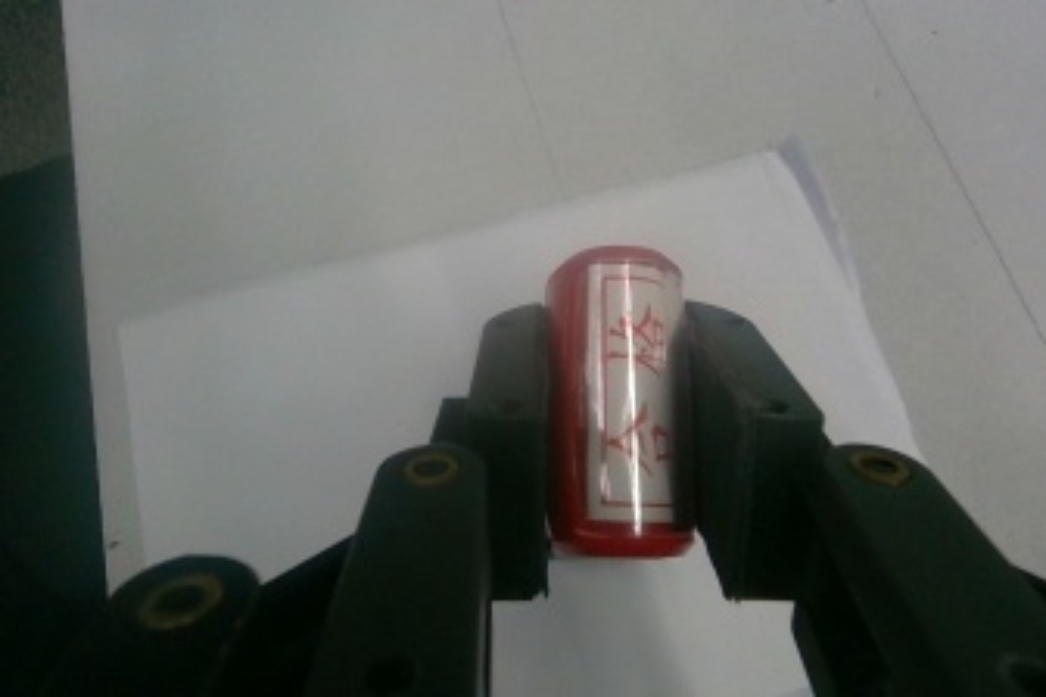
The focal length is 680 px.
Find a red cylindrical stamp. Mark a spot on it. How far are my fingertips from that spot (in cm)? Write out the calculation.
Where the fingertips would meet: at (606, 362), depth ≈ 11.2 cm
Red cylindrical stamp: at (621, 514), depth ≈ 8.5 cm
Ahead = object depth − fingertip depth = 8.5 − 11.2 = -2.7 cm
Right of the fingertips ≈ 0.0 cm
Down from the fingertips ≈ 1.8 cm
Distance = √(ahead² + right² + down²) = √((-2.7)² + 0.0² + 1.8²) = 3.2 cm
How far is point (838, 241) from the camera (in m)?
0.152
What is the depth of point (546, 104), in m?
0.163
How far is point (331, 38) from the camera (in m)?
0.167
